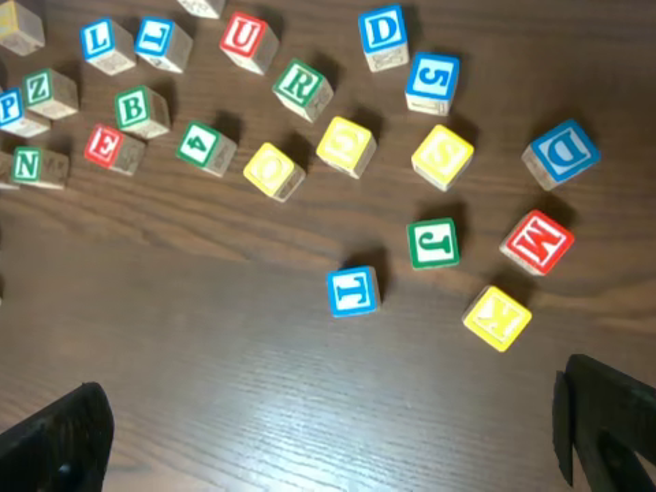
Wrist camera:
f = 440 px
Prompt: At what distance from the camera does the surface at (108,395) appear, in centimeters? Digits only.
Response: 37.4

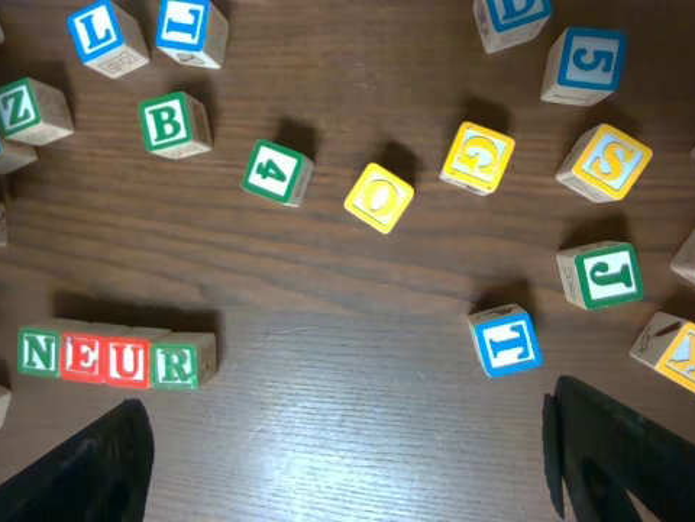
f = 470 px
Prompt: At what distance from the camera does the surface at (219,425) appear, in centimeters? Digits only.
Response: 31.1

